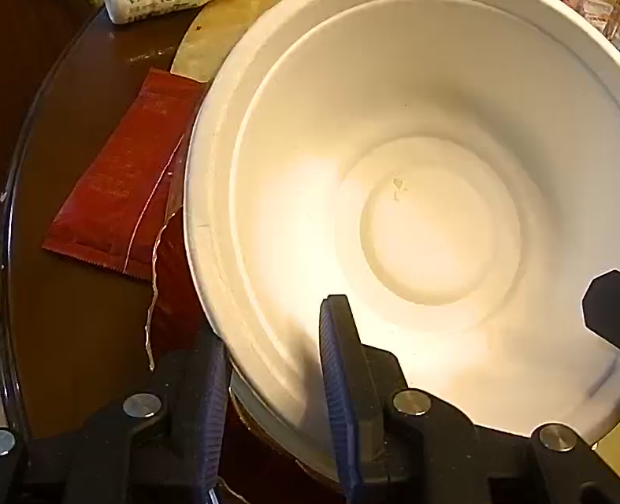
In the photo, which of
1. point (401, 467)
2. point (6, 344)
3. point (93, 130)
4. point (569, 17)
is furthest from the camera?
point (93, 130)

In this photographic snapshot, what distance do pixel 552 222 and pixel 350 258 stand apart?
0.077 meters

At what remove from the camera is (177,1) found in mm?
419

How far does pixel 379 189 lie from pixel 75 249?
0.641 ft

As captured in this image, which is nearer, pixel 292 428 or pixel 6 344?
pixel 292 428

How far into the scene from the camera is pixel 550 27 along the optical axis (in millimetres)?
137

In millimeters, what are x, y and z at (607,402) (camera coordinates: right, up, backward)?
(85, -46, -117)

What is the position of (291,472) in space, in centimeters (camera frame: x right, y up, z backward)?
(-0.5, -7.2, -14.7)

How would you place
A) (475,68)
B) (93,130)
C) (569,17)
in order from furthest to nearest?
(93,130)
(475,68)
(569,17)

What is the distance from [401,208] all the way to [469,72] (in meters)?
0.054

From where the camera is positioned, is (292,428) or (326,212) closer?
(292,428)

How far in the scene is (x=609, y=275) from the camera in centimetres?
12.3

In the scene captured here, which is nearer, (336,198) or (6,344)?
(336,198)

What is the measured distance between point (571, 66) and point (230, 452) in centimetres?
17.2

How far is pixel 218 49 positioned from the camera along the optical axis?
41.2 cm

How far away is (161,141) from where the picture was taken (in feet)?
1.031

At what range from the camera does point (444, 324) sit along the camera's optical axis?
0.525ft

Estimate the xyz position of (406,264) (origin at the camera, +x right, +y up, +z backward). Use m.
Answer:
(0.033, -0.005, -0.163)

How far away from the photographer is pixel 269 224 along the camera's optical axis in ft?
0.442

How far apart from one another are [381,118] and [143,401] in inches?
4.76

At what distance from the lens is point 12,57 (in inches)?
36.15

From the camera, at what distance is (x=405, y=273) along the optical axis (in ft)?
0.533

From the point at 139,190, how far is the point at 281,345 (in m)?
0.212
